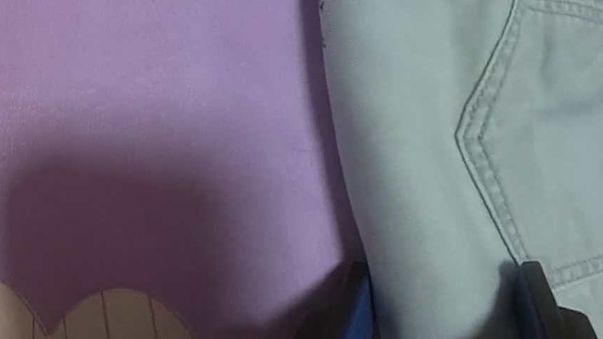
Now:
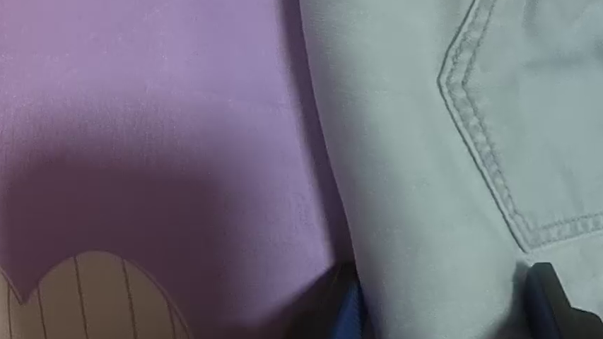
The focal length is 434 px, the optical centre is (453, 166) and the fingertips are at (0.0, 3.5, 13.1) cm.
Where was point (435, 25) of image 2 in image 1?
[454, 81]
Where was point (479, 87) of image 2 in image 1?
[495, 141]
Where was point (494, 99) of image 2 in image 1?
[509, 151]
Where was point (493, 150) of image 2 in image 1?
[507, 201]
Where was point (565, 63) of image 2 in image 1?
[576, 109]
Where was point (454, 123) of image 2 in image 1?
[470, 177]
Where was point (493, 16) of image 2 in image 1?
[509, 69]
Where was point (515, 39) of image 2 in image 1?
[531, 89]
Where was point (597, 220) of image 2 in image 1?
out of view
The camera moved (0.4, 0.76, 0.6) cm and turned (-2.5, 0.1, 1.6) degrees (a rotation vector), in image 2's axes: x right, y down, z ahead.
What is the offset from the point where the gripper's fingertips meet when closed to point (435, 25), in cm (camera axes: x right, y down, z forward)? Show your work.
Same point in image 1: (454, 81)
Lens distortion: too large to triangulate
Estimated depth ≈ 11.4 cm
Right of the camera = (x - centre x) * depth / focal length = (435 - 453) * 11.4 / 434 = -0.5 cm
Down from the camera = (y - centre y) * depth / focal length = (25 - 166) * 11.4 / 434 = -3.7 cm
From the fingertips = (right, down, depth) - fingertips = (-0.5, -3.7, 11.4) - (0.0, 3.5, 13.1) = (-0.5, -7.2, -1.7) cm
Would closing now pinch that exact spot? no
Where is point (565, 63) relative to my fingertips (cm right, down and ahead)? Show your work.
Same point in image 1: (576, 109)
Lens distortion: too large to triangulate
Estimated depth ≈ 14.6 cm
Right of the camera ≈ 3.9 cm
Down from the camera ≈ -3.6 cm
From the fingertips = (right, down, depth) - fingertips = (3.9, -3.6, 14.6) - (0.0, 3.5, 13.1) = (3.9, -7.1, 1.5) cm
Would closing now pinch that exact spot? no
